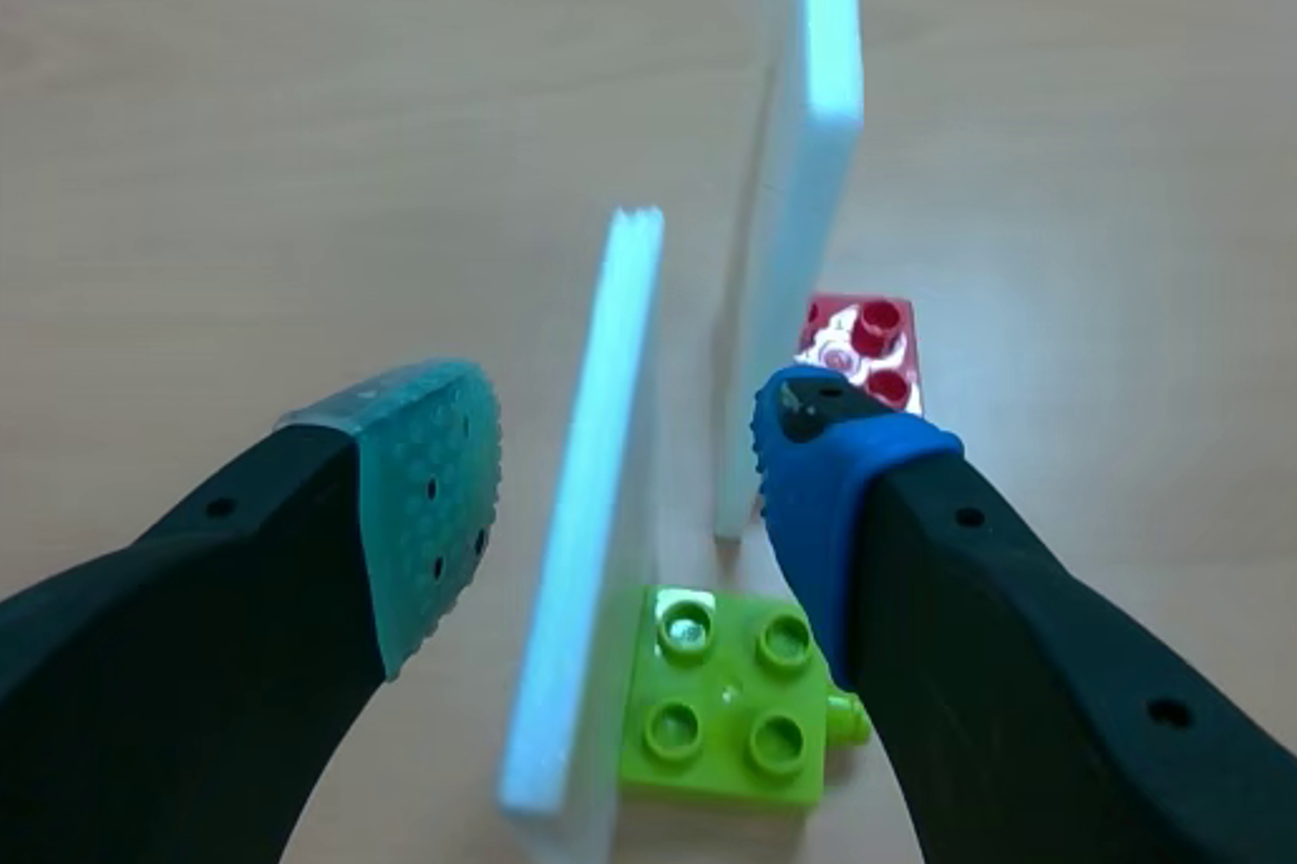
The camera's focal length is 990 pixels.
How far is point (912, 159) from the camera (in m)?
0.254
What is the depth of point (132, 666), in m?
0.066
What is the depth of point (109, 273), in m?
0.227
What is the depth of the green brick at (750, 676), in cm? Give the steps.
True size ≈ 3.2 cm
Opposite edges: (736, 799), (760, 594)
Size in pixels = √((760 - 736)² + (799 - 594)²) = 206 px
Distance from the camera = focal length · true size / size in pixels = 990 · 3.2 / 206 = 15.4 cm
